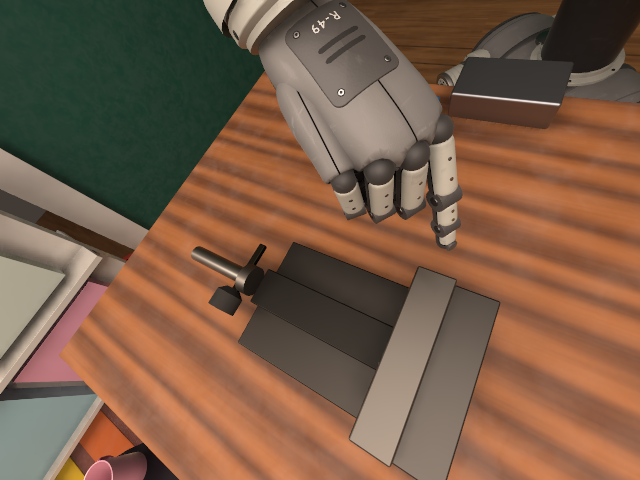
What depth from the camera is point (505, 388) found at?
0.30m

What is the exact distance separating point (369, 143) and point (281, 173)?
1.336 ft

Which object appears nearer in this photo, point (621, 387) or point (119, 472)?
point (621, 387)

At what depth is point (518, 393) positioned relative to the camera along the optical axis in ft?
0.96

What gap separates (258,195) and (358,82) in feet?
1.33

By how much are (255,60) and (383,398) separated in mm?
2078

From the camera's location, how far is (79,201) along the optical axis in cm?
117.9

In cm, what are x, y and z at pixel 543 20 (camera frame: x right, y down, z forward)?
(65.0, -63.9, 81.6)

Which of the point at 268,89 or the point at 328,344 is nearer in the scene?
the point at 328,344

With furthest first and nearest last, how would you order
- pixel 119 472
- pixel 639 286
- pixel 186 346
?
pixel 119 472
pixel 186 346
pixel 639 286

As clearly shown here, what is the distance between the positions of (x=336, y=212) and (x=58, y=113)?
129.0 cm

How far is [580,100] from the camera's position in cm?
41.2

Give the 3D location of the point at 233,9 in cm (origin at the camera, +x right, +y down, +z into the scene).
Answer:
(-3.4, -9.1, 11.1)

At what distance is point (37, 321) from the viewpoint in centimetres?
94.9

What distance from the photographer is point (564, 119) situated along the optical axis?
406 millimetres

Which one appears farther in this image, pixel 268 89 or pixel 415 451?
pixel 268 89

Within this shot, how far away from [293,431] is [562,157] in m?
0.50

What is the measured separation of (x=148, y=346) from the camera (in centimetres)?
43.3

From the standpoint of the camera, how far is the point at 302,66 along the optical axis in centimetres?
11.8

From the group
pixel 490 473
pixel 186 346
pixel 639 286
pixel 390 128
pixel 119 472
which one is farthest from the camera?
pixel 119 472

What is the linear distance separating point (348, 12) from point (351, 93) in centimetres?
3.6

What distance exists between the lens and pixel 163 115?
141.7 cm

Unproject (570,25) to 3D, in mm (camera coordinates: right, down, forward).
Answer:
(560, -479, 627)
